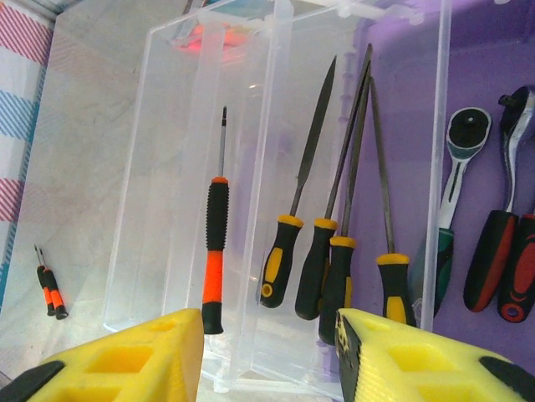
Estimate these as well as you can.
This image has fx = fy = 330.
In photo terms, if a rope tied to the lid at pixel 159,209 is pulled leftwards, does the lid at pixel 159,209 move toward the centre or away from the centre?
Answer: away from the centre
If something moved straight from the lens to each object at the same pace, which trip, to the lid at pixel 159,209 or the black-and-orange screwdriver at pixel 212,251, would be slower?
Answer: the lid
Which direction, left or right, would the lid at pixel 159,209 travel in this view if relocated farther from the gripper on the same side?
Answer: left
